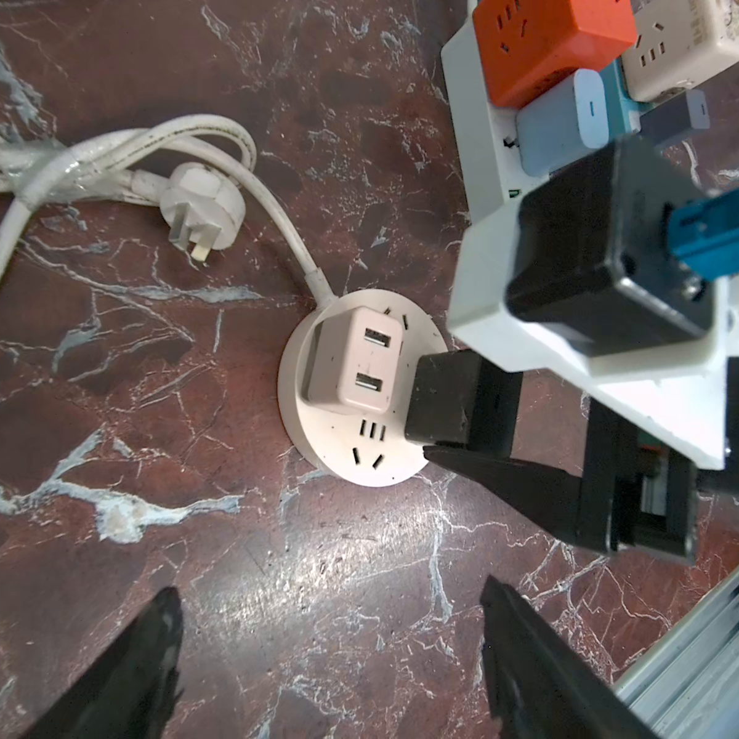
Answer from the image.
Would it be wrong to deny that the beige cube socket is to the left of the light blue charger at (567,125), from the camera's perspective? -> no
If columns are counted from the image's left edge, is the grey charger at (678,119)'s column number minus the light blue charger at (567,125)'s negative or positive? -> positive
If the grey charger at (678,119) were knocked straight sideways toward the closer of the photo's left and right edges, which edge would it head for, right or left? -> right
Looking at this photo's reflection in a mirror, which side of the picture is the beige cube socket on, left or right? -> left
